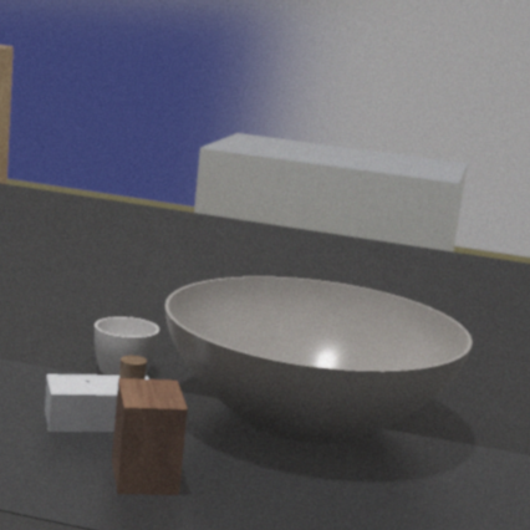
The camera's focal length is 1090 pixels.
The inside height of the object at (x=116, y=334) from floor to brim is 1.3 in.
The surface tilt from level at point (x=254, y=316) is 57°.
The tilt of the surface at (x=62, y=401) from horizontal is 89°.
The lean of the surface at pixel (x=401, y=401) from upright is 31°.
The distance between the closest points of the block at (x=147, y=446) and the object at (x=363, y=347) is 1.4 in.
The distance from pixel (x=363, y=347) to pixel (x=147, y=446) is 11.6 in.
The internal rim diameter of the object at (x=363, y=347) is 9.1 in.
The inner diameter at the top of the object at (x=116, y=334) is 2.0 in.
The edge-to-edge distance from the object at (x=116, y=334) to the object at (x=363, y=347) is 1.3 in.
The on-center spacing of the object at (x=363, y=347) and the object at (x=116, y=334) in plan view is 6.5 in.
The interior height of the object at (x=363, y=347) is 3.1 in.
